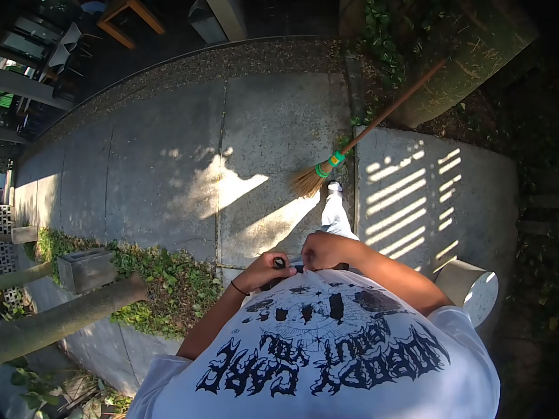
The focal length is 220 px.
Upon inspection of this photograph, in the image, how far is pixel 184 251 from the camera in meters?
1.628

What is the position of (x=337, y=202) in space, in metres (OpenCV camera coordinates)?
(0.362, -0.045, 1.312)

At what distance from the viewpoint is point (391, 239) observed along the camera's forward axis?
127.0cm

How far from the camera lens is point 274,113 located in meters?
1.541

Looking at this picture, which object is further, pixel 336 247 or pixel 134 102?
pixel 134 102

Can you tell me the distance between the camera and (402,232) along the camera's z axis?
1.260 meters

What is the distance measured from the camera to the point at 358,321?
0.211 meters

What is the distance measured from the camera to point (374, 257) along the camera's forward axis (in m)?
0.403

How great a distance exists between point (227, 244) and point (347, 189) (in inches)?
38.64

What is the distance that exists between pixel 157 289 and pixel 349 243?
1853mm

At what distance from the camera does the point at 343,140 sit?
1.432m

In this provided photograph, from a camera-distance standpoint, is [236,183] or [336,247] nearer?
[336,247]

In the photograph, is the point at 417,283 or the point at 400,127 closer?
the point at 417,283

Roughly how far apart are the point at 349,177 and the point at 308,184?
35.0 centimetres

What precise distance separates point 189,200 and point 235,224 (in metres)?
0.446

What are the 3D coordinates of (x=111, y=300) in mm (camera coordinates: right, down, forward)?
(-1254, 684, 1134)

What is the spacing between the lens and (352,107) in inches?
56.45

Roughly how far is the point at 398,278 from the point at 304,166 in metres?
1.243

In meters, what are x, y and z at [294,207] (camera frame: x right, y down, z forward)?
(0.105, -0.017, 1.524)

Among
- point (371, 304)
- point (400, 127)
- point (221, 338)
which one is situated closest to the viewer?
point (221, 338)

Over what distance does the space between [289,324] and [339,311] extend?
0.065m

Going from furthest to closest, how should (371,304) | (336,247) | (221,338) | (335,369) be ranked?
1. (336,247)
2. (371,304)
3. (221,338)
4. (335,369)

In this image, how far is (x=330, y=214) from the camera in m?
1.220
